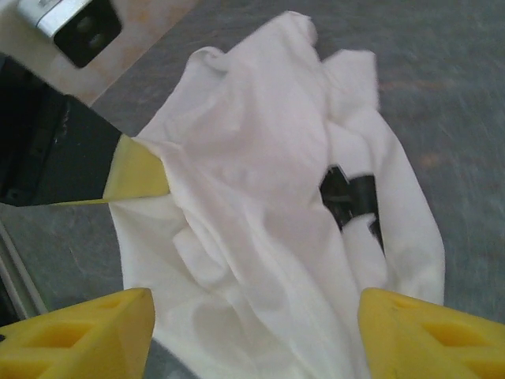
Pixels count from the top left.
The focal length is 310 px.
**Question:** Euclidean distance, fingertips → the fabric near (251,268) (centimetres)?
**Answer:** 9.2

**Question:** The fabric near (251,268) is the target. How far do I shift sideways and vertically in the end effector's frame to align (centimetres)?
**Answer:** 0.3 left, then 5.2 down

